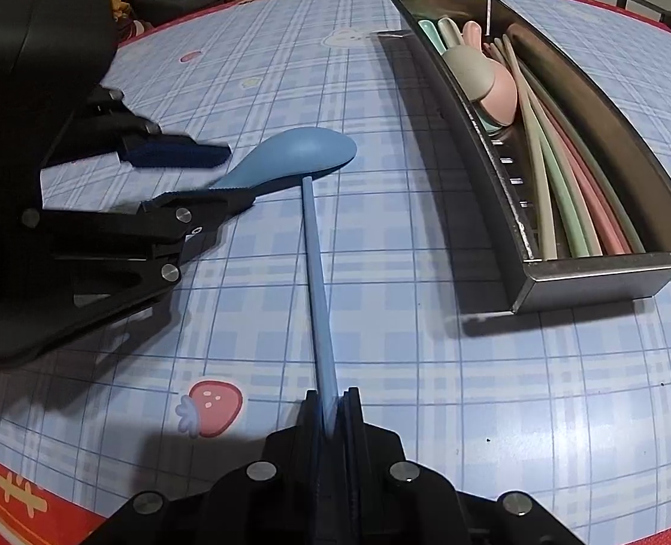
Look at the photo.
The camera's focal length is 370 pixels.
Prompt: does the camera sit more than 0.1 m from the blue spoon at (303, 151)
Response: Yes

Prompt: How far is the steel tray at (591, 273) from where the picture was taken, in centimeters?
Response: Around 9.6 cm

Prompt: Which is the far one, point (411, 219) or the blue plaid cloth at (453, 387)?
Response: Point (411, 219)

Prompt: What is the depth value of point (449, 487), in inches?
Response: Around 2.7 in

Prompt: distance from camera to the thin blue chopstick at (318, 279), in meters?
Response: Around 0.155 m

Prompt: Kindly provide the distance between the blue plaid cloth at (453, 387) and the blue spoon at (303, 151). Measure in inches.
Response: Around 5.2 in

